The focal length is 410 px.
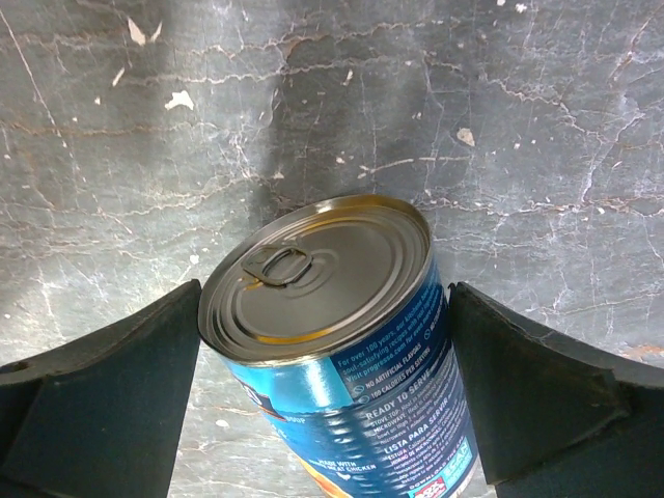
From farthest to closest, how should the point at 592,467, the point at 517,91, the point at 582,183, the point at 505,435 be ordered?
the point at 582,183
the point at 517,91
the point at 505,435
the point at 592,467

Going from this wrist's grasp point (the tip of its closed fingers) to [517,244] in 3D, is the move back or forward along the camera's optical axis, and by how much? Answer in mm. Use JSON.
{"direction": "forward", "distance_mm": 39}

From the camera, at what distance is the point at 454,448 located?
0.464 ft

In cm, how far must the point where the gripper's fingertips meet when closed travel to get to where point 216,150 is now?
7.3

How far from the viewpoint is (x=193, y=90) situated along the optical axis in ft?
0.489

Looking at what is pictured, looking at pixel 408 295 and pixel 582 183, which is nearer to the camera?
pixel 408 295

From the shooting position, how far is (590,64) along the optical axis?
14.6 cm

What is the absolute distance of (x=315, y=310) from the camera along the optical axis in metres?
0.123

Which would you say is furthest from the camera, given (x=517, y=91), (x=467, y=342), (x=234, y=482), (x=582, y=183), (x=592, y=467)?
(x=234, y=482)

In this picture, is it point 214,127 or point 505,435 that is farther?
point 214,127

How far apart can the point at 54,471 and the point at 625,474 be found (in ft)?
0.315

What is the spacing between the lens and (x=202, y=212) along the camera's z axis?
0.177 m

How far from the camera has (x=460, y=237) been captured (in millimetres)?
186

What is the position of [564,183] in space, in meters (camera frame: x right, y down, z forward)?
(0.100, -0.029, 0.172)

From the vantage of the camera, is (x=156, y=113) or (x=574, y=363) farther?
(x=156, y=113)

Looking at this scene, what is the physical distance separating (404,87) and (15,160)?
158 millimetres

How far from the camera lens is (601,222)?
0.183m

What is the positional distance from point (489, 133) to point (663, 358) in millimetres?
187

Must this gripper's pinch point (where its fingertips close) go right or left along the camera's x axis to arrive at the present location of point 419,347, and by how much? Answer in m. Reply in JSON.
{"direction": "right", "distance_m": 0.028}

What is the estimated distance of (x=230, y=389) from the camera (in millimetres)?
243

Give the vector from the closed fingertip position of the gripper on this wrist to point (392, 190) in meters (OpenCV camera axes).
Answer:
(0.028, -0.042, 0.023)

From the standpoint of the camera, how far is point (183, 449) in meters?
0.279

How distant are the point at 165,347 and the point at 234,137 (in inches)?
3.38

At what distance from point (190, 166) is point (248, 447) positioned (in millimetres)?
204

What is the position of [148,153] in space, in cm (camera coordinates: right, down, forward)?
(-7.3, -3.9, 16.2)

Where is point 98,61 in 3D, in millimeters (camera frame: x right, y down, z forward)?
(-83, -67, 143)

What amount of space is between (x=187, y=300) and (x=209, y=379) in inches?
5.02
